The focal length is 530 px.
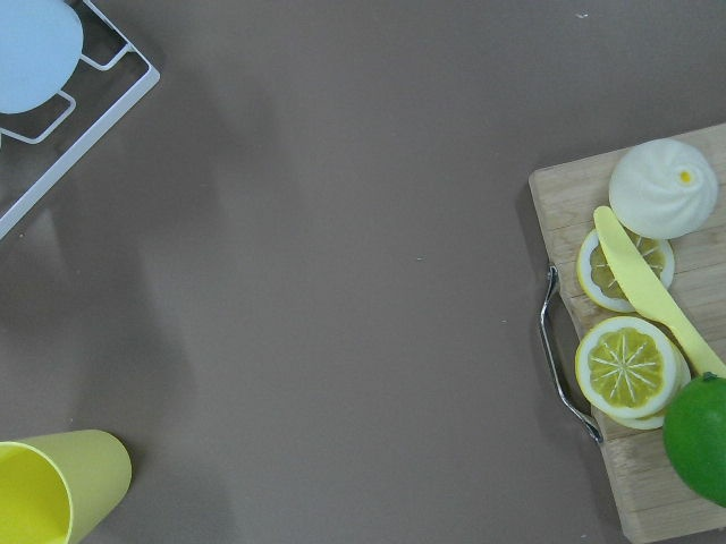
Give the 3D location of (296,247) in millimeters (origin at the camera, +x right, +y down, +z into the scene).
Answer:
(-46, -19, 366)

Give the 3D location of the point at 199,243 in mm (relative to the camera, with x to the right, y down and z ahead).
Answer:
(-116, -23, 372)

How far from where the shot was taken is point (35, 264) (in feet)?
1.253

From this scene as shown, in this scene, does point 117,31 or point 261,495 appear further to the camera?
point 117,31

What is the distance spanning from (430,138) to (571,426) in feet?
0.695

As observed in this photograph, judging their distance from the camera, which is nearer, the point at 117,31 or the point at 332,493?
the point at 332,493

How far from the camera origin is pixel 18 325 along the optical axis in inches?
14.90

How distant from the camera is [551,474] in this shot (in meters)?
0.337

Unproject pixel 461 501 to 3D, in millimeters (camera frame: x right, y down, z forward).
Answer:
(63, 146, 340)

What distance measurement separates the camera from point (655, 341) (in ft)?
1.012

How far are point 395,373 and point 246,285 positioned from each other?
0.119m

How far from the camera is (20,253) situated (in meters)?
0.384

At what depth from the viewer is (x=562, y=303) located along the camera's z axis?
345 mm

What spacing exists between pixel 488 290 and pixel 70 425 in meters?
0.303

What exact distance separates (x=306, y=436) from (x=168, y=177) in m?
0.207

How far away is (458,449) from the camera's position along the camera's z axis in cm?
34.3

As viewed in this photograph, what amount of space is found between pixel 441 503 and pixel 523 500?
0.052m

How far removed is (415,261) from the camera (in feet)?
1.172

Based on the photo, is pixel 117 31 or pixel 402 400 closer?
pixel 402 400

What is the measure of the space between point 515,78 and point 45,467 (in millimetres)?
409

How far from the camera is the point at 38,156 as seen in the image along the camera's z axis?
386 mm
